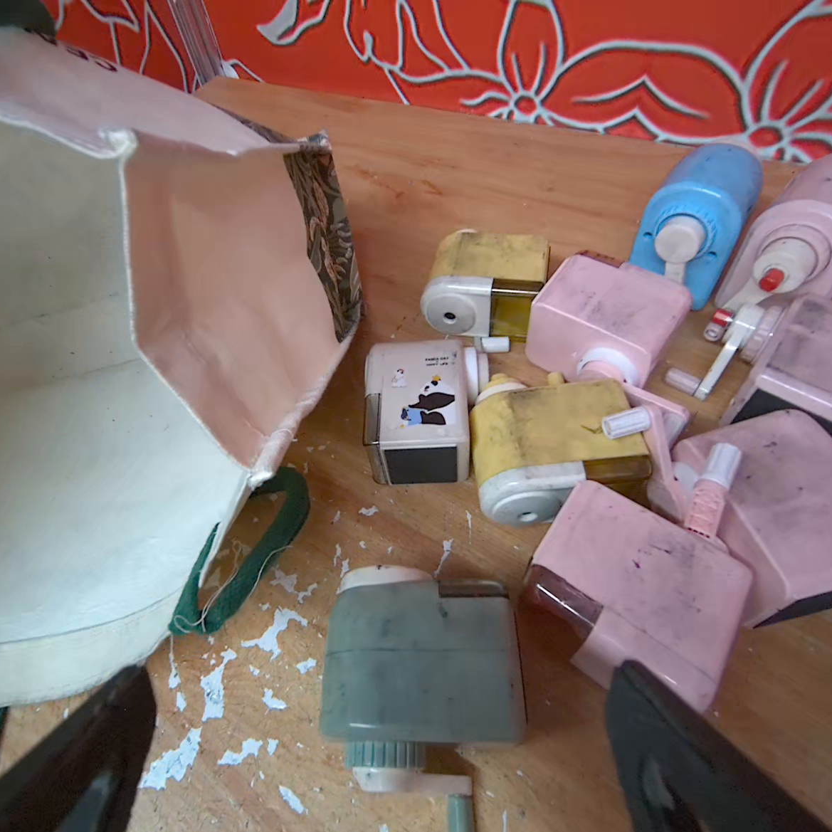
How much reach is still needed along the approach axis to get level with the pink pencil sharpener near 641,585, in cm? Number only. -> 8.9
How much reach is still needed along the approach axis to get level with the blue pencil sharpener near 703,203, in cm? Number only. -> 25.1
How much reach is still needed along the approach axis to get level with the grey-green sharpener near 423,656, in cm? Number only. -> 7.2
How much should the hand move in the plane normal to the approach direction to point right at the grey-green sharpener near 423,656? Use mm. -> 15 to the right, 81 down
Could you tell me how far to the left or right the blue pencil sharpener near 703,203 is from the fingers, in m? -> 0.191 to the right
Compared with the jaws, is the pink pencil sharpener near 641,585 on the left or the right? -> right
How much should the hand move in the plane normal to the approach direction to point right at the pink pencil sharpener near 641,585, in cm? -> 10.7 to the right, 6.0 down
